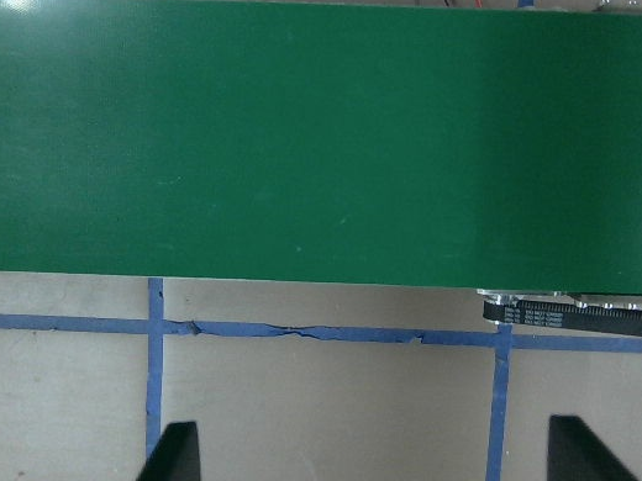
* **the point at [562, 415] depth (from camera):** 40.2 cm
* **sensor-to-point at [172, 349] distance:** 39.9 cm
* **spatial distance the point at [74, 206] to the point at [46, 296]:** 11.4 cm
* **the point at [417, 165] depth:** 30.7 cm
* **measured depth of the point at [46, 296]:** 39.5 cm
